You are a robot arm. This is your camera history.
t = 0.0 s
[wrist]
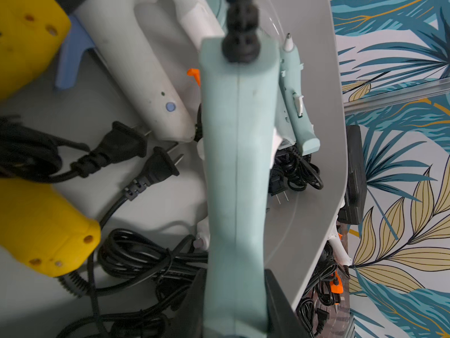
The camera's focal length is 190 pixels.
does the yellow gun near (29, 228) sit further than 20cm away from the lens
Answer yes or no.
no

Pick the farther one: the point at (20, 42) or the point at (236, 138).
the point at (20, 42)

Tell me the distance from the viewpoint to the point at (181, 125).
15.8cm

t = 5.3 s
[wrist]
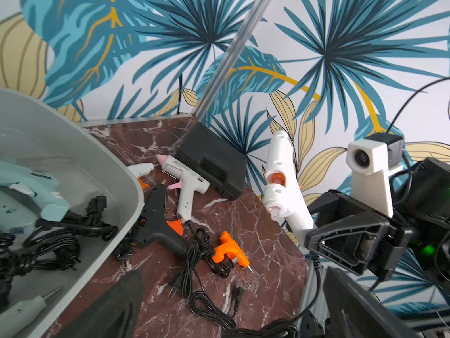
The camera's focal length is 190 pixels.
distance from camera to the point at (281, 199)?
17.2cm

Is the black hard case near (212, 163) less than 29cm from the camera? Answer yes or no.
no

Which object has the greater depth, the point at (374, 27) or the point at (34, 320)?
the point at (374, 27)

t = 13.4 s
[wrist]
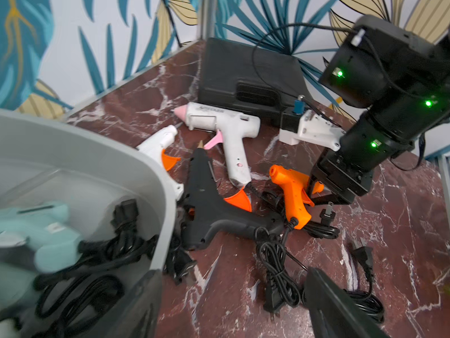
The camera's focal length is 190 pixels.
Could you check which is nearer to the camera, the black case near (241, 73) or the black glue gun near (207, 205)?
the black glue gun

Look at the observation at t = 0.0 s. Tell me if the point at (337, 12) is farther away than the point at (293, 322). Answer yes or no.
yes

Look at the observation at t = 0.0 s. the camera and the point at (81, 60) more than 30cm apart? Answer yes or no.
no

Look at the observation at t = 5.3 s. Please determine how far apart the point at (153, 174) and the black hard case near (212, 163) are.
17.5cm

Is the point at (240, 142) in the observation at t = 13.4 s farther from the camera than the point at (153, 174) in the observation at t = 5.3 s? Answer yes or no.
no

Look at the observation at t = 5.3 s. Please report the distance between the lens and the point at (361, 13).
47.8cm

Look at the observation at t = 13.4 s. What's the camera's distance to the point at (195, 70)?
47.9cm

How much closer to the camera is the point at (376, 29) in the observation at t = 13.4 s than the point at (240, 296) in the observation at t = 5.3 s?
27.4cm

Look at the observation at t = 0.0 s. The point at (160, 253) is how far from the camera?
15.3cm

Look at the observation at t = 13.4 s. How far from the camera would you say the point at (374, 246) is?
31.1cm

